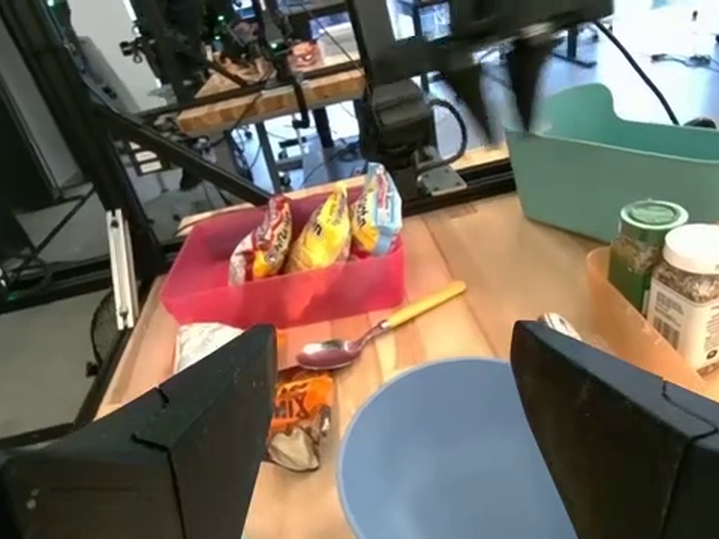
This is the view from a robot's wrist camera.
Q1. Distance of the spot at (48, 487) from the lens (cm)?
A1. 3.9

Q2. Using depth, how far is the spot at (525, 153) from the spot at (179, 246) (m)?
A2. 0.475

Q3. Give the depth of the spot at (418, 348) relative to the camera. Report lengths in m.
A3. 0.447

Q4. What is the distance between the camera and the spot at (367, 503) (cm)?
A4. 28.2

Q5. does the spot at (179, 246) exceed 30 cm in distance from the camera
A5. Yep.

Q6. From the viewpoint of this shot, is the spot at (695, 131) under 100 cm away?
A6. Yep.

